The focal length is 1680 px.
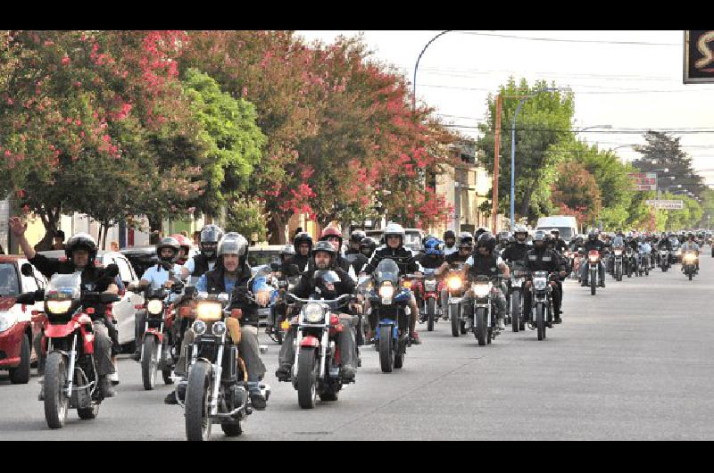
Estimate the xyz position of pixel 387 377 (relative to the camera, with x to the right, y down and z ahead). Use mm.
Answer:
(371, 1695, 20297)

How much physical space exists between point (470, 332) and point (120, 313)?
327 inches

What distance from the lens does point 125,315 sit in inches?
936

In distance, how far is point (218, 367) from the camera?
13375 mm

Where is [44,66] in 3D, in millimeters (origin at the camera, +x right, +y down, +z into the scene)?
(-5578, -3032, 30016)

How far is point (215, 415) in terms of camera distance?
13312mm

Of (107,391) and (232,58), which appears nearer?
(107,391)

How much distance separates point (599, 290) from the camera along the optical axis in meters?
52.3

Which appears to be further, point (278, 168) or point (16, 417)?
point (278, 168)

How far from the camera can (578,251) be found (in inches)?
2105

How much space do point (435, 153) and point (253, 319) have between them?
183 feet

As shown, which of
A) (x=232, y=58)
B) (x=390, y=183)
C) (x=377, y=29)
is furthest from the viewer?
(x=390, y=183)

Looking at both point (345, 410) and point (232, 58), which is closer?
point (345, 410)

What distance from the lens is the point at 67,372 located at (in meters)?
15.0

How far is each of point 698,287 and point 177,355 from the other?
3908cm

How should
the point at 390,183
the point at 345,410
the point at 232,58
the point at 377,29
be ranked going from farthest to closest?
the point at 390,183 > the point at 232,58 > the point at 345,410 > the point at 377,29

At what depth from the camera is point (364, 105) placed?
5816 cm

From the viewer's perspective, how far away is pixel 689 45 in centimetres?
3594

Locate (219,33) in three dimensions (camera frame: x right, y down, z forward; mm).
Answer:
(-3771, -5552, 46031)

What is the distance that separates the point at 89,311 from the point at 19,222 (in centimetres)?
192

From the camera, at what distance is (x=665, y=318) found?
34812 millimetres

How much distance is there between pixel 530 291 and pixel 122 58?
926 cm

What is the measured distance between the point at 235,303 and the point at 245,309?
116 millimetres
